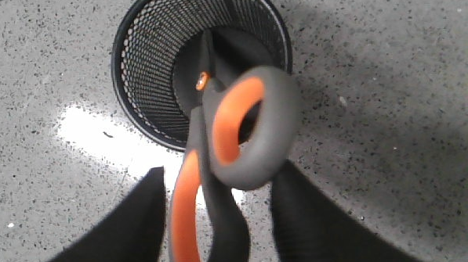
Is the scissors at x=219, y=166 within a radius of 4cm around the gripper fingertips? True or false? True.
